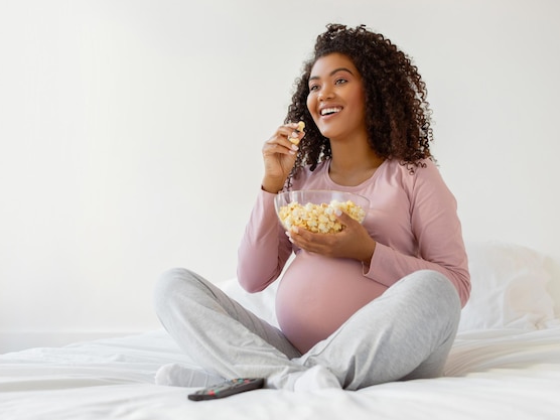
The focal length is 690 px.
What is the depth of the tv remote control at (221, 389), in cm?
98.6
